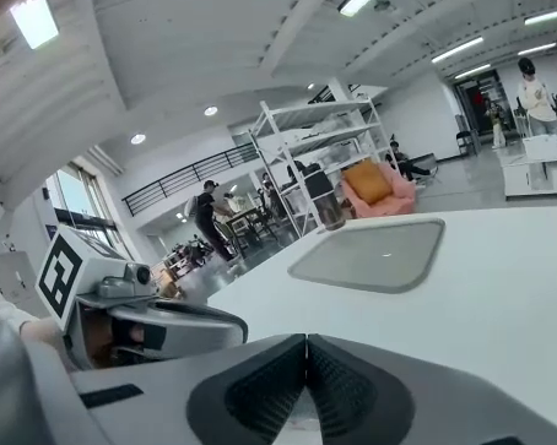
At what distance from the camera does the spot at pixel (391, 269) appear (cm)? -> The spot at pixel (391, 269) sits about 28.1 cm away.
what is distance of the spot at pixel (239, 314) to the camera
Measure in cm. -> Estimated at 42.4 cm.
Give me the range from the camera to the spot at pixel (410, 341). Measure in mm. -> Around 148 mm.
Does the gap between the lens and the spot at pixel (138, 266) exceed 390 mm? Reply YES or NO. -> NO
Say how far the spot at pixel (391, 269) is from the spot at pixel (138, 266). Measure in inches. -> I get 14.3 in.
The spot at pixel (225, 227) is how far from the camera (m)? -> Close to 3.400 m.
